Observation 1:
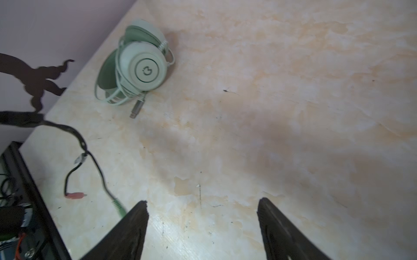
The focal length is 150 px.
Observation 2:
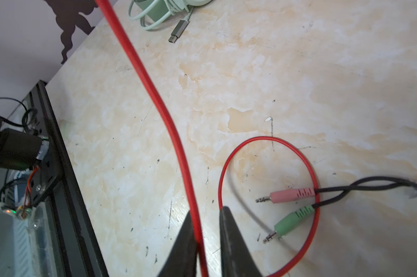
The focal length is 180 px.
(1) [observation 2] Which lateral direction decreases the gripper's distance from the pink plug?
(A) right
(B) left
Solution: A
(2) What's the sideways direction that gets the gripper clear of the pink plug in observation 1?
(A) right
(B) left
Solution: A
